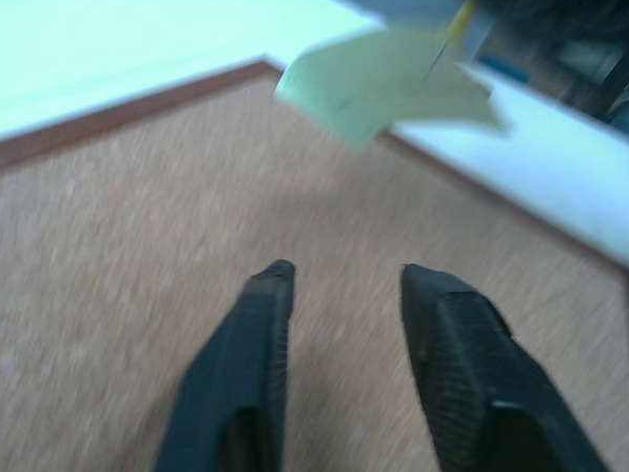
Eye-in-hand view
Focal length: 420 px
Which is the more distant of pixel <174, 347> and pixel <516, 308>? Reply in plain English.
Checking pixel <174, 347> against pixel <516, 308>, the farther from the camera turns out to be pixel <516, 308>.
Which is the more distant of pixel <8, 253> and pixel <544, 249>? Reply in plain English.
Checking pixel <8, 253> against pixel <544, 249>, the farther from the camera turns out to be pixel <544, 249>.
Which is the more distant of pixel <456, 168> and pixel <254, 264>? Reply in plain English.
Checking pixel <456, 168> against pixel <254, 264>, the farther from the camera turns out to be pixel <456, 168>.
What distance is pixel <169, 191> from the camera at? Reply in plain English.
Pixel <169, 191> is at a depth of 17.8 centimeters.
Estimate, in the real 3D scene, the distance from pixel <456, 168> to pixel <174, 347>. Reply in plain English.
Between pixel <456, 168> and pixel <174, 347>, the distance is 21.5 centimeters.
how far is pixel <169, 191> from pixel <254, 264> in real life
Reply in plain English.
Measured point to point, pixel <254, 264> and pixel <169, 191> are 5.2 centimeters apart.
